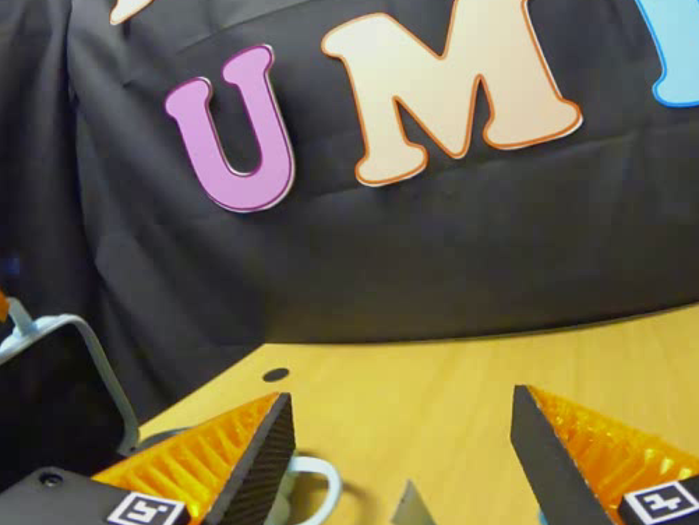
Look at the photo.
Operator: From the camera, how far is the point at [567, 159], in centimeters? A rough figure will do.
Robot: 58
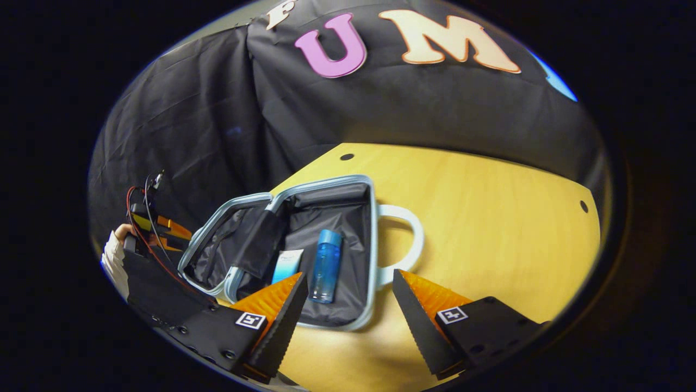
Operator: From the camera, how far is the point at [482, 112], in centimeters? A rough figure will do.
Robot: 32
